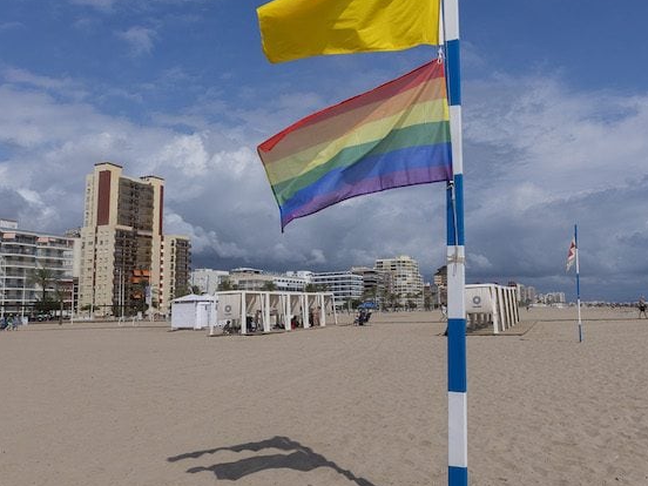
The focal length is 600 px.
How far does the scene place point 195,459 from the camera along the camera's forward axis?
25.2 ft

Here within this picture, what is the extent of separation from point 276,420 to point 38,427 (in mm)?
3671

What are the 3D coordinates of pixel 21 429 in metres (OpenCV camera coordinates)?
(-4.56, 2.84, 10.19)

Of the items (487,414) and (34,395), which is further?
(34,395)

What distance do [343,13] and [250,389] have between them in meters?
10.3

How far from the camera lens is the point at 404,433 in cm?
842

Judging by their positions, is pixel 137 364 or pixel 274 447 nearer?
pixel 274 447

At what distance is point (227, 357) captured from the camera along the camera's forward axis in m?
22.3

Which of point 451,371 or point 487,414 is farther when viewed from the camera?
point 487,414

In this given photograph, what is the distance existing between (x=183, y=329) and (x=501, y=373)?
39.1m

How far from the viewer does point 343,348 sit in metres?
24.6

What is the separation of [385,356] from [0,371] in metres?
11.7

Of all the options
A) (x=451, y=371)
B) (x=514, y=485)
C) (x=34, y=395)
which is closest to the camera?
(x=451, y=371)

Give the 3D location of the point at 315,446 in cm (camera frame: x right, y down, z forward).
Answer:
(-7, 263, 798)

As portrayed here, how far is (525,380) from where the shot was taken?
42.6 ft

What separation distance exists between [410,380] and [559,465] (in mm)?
7562

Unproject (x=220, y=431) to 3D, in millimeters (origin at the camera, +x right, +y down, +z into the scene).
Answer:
(-1472, 2776, 9331)

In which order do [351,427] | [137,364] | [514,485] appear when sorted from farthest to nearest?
[137,364] > [351,427] > [514,485]

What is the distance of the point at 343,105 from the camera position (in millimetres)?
5354

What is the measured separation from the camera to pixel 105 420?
10.7 meters

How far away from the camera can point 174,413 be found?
1107cm

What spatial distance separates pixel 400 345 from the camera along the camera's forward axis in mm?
24872

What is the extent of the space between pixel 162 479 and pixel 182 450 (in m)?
1.36
